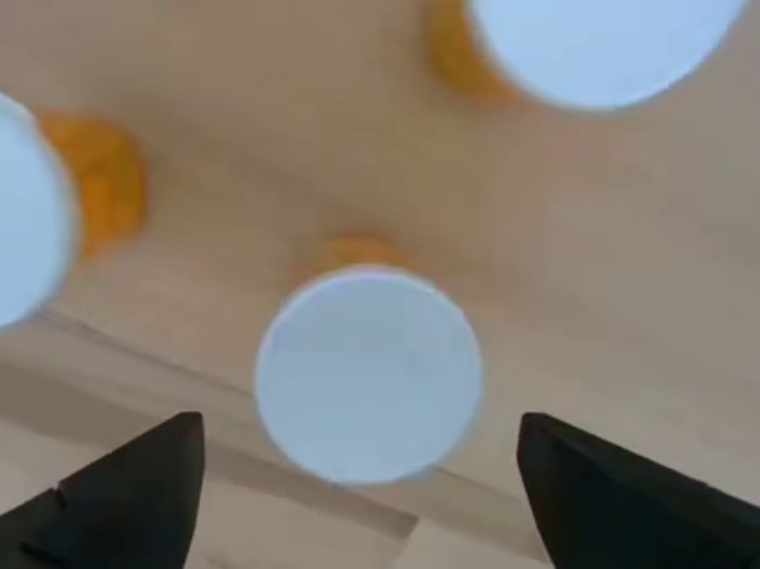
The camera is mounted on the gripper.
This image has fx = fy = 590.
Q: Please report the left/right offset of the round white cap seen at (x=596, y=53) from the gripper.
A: From here, 3.7 cm right.
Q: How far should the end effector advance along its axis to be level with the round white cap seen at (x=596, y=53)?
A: About 1.3 cm.
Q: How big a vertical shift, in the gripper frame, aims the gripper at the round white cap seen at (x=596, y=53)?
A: Approximately 6.5 cm up.
